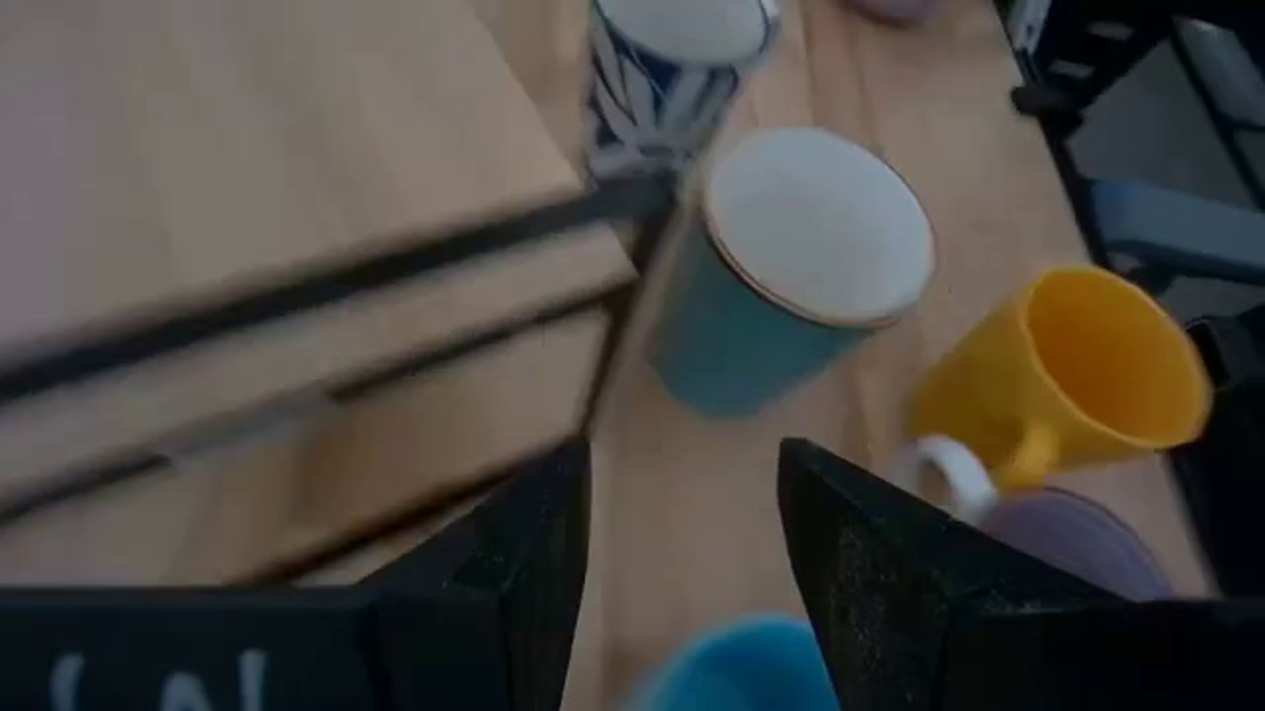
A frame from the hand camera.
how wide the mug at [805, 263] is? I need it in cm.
8.1
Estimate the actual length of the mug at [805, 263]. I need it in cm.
12.2
